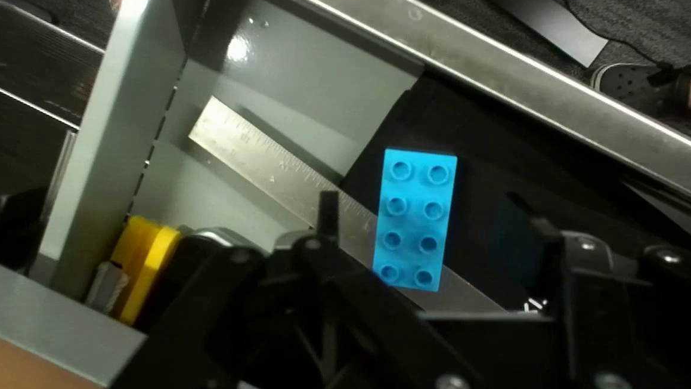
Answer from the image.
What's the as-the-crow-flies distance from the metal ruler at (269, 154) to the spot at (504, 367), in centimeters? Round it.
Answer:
About 20 cm
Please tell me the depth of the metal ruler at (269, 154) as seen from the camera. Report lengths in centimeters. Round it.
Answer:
About 26 cm
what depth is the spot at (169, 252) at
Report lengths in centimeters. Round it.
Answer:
About 25 cm
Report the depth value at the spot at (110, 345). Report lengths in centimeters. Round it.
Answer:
About 17 cm
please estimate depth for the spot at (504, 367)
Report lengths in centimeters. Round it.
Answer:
About 8 cm
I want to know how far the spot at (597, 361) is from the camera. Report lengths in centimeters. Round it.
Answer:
About 7 cm
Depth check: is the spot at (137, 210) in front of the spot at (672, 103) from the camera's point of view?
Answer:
Yep
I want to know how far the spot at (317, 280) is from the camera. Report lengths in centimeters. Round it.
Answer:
About 10 cm
